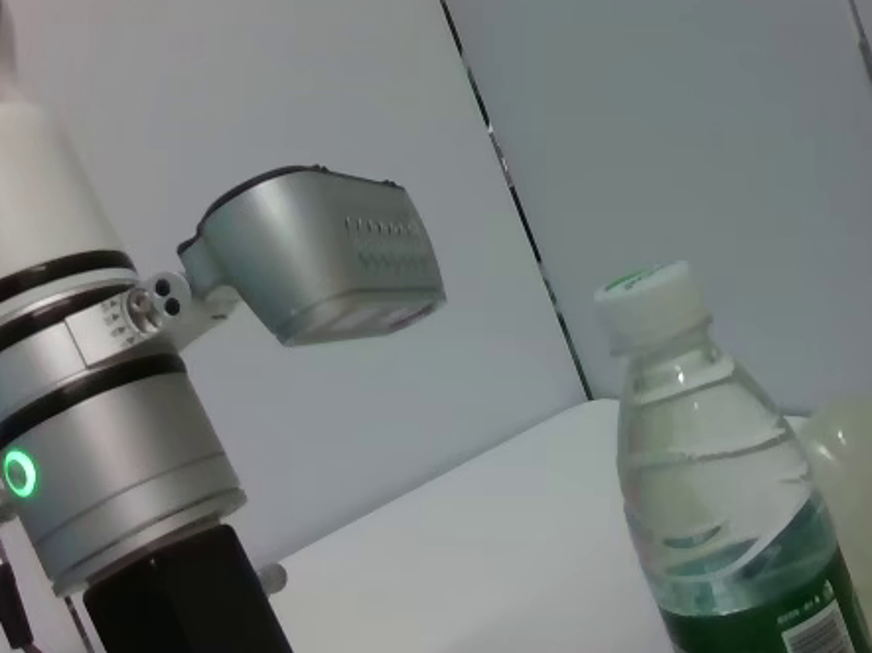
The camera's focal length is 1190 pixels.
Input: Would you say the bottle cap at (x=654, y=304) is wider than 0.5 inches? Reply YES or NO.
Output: YES
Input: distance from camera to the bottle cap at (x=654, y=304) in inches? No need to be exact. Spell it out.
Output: Fourteen inches
